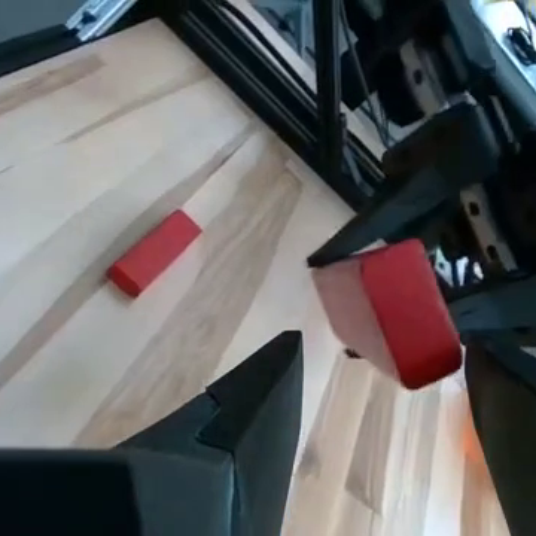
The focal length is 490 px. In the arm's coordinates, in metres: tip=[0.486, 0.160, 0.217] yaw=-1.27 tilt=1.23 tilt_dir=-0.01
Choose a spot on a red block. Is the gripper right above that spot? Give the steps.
Red block: at (155, 252)
Spot straight below the gripper: (383, 354)
Gap right in the image ≈ -0.011 m
Gap up in the image ≈ 0.171 m
Image right, in the arm's axes = (cos(yaw), sin(yaw)) = (cos(-1.27), sin(-1.27)) = (0.296, -0.955)
Image up, in the arm's axes = (-sin(yaw), cos(yaw)) = (0.955, 0.296)
Move = gap right × image right + gap up × image up = -0.011 × (0.296, -0.955) + 0.171 × (0.955, 0.296) = (0.160, 0.061) m
New position = tip + move = (0.486, 0.160) + (0.160, 0.061) = (0.646, 0.221) m
Distance to move = √(0.160² + 0.061²) = 0.171 m
Lined up (within 0.02 m)? 0.171 ≥ 0.02, so no
